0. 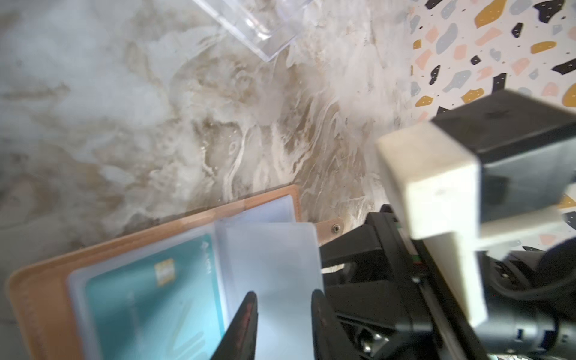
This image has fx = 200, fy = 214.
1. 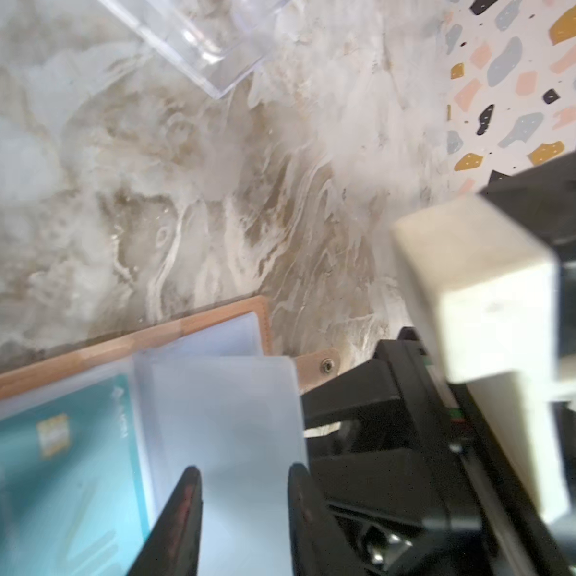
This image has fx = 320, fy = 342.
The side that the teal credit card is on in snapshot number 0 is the left.
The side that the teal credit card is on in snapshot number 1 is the left.
